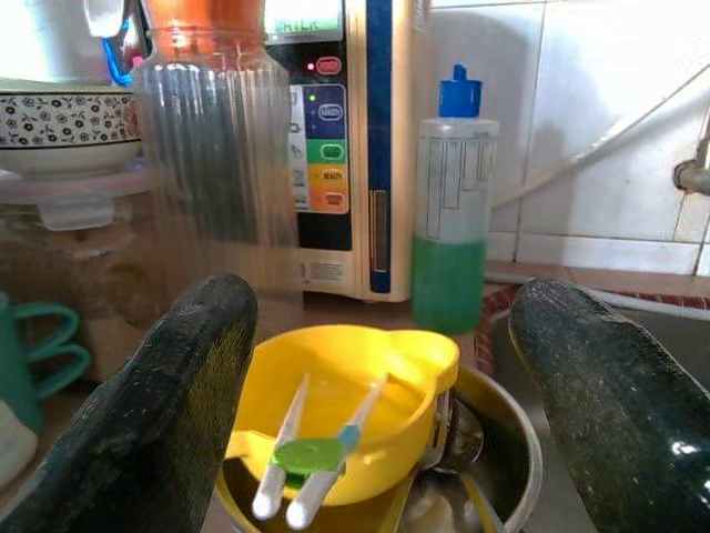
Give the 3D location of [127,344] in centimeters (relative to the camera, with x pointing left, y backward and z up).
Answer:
(14.8, -28.4, -5.0)

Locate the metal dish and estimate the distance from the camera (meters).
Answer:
[506,472], 0.208 meters

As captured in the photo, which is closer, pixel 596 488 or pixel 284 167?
pixel 596 488

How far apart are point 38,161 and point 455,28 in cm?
38.9

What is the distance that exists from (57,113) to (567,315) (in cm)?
27.9

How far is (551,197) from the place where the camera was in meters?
0.48

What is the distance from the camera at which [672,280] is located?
0.47 meters

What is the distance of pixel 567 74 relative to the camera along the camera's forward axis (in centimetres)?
44.3

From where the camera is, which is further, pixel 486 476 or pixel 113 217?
pixel 113 217

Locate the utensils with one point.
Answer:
(316,455)

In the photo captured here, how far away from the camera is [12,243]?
10.20 inches

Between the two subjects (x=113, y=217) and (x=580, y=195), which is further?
(x=580, y=195)

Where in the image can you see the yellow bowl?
[345, 406]

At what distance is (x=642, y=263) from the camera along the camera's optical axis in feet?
1.59

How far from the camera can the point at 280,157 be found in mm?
290

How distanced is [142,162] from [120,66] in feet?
0.65

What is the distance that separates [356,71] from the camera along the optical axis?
316 mm

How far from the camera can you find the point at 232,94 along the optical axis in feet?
0.82

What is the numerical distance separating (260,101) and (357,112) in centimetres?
8.4

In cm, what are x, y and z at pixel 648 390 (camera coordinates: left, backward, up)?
(-4.0, -6.2, -1.7)
